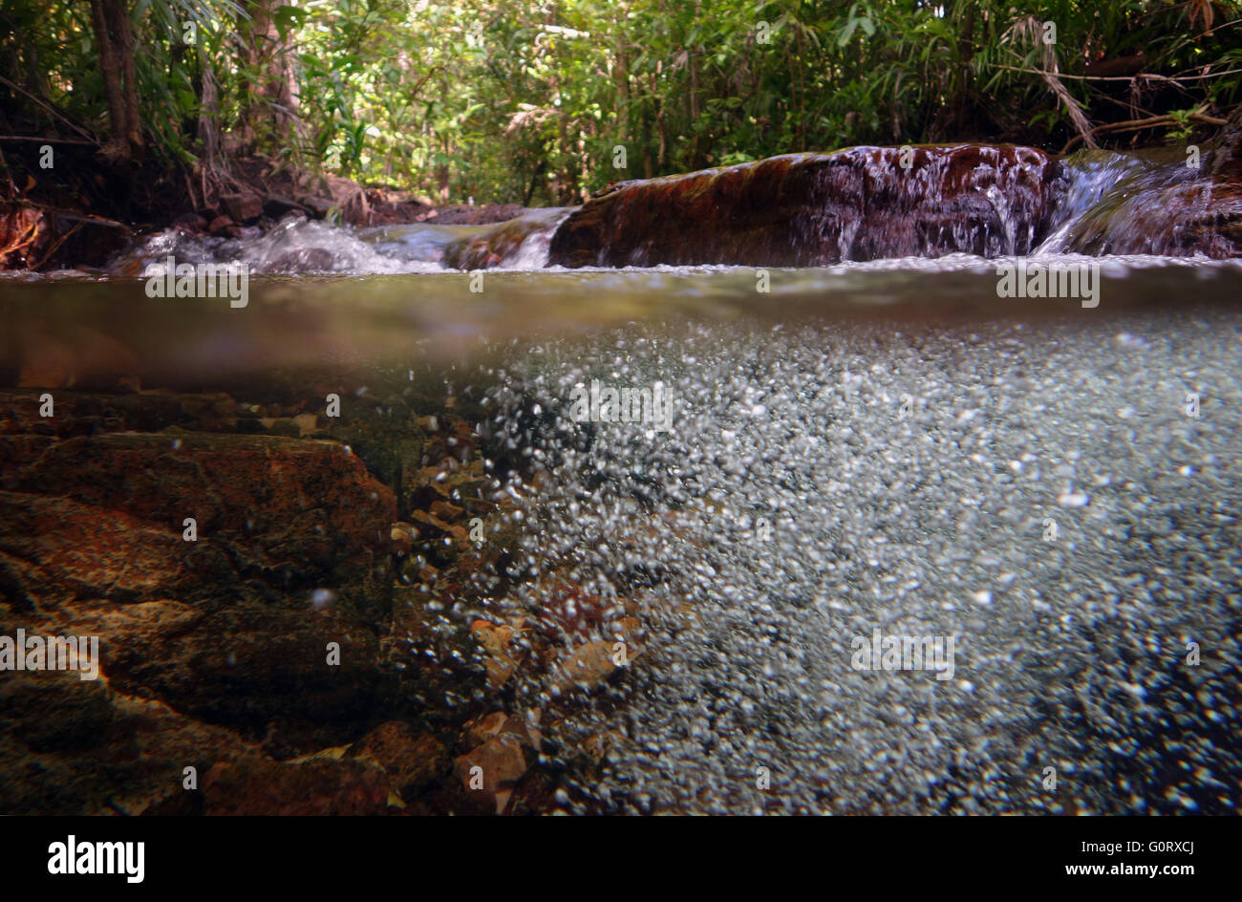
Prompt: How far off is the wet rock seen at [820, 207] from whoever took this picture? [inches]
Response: Looks like 80.5 inches.

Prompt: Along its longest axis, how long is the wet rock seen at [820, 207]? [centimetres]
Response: Looks like 120.0 centimetres.

